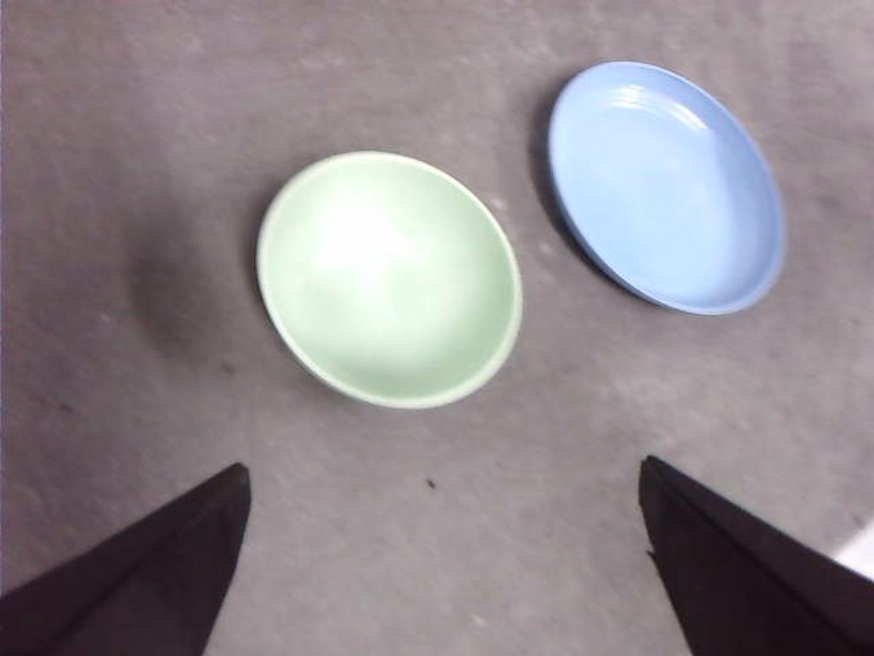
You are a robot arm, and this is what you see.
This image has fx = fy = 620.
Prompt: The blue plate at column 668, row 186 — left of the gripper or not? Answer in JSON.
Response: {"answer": false}

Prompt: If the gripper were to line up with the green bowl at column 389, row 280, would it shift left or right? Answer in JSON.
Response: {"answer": "left"}

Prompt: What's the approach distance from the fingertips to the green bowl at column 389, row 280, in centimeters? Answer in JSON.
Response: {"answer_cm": 24.6}

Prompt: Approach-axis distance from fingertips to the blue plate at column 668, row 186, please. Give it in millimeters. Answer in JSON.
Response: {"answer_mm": 380}

